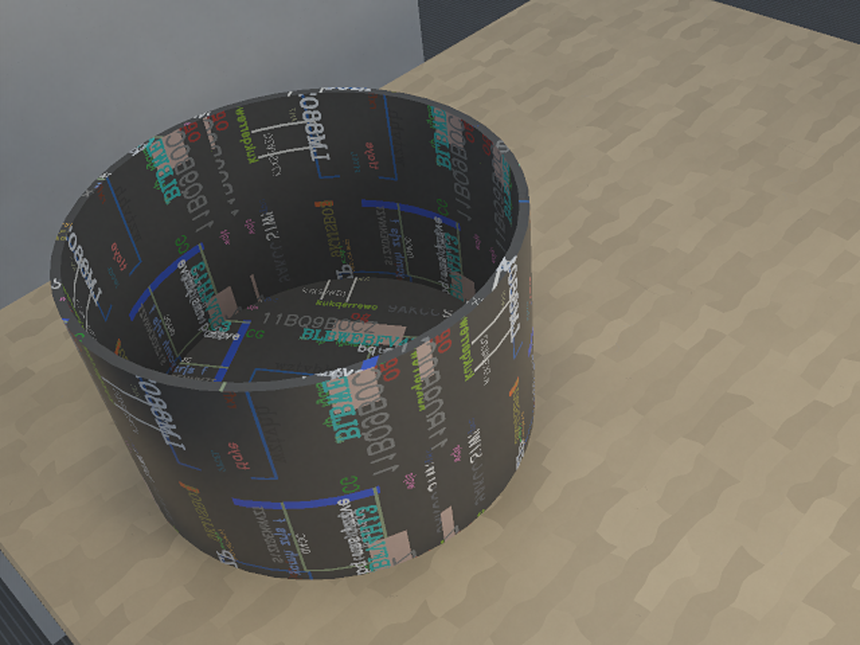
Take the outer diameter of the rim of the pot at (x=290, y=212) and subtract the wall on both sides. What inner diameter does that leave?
8.4 in

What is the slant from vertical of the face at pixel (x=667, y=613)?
90 deg

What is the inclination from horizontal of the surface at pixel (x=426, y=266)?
90 deg

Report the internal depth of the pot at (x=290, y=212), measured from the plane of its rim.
5.3 in

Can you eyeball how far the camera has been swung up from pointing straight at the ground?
46 deg

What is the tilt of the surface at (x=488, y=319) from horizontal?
90 deg

